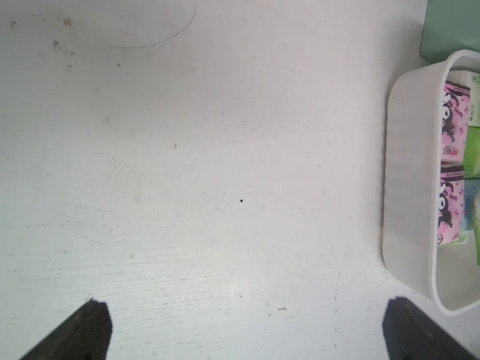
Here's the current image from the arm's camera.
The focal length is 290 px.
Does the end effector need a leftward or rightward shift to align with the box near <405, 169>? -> From what I can see, right.
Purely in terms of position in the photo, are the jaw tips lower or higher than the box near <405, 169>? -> The jaw tips are lower in the photo.
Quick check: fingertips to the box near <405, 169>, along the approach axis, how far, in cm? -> 20 cm ahead.
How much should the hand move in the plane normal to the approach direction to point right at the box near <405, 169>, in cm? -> Shift 16 cm right and 7 cm down.
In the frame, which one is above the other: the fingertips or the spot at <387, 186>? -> The spot at <387, 186> appears above the fingertips in the frame.
